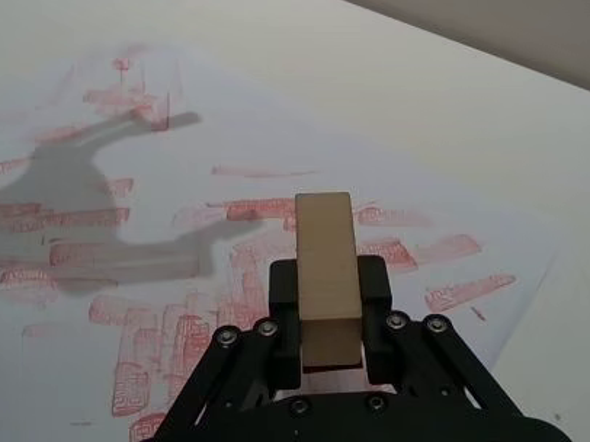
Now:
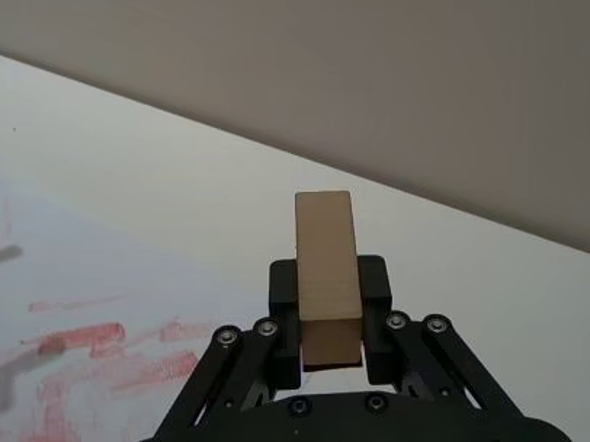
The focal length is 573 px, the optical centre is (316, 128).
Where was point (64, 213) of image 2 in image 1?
[237, 82]
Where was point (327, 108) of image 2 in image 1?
out of view
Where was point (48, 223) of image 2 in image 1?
[221, 90]
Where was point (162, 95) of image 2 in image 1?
out of view
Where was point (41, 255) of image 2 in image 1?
[217, 121]
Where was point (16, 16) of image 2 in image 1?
out of view
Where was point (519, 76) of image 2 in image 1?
out of view
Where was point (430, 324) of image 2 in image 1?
on the gripper
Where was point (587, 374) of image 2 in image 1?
out of view
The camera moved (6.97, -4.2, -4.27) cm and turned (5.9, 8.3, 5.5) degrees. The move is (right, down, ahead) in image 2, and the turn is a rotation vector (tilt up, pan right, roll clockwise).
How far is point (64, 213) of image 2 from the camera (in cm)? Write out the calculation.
Same point in image 1: (237, 82)
Lens distortion: small
Corrected for the turn = (237, 82) rotated by (-5.9, -8.3, -5.5) degrees = (149, 153)
Shift in x = 149 - 64 = 85 px
Pixels from centre = 149 - 316 = -167 px
Depth = (focal length * move right - pixels from centre * move ahead) / shift = (573 * 6.97 - (-167) * (-4.27)) / 85 = (3993.81 - 713.09) / 85 = 3280.72 / 85 = 38.6 cm
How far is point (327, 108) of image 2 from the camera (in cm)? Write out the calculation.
Same point in image 1: out of view, so can't triangulate
Depth by eye ~ 44.3 cm
